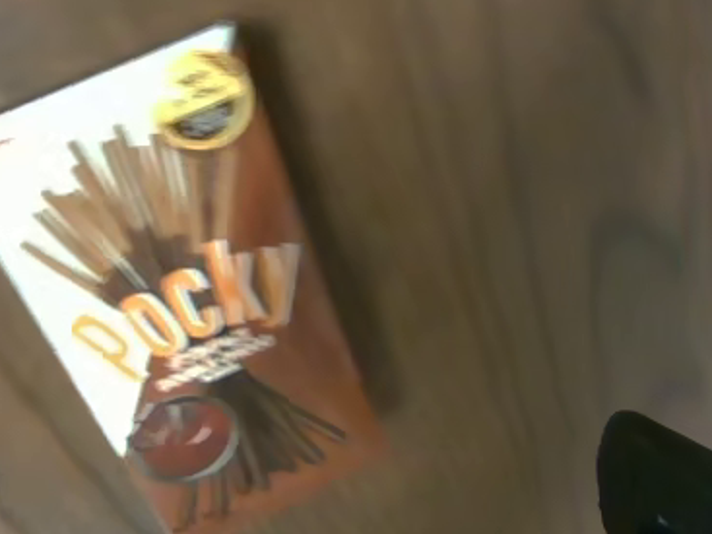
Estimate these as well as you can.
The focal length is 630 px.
Distance from the claw tips to the Pocky box at column 161, row 274 is estimated at 3 in.
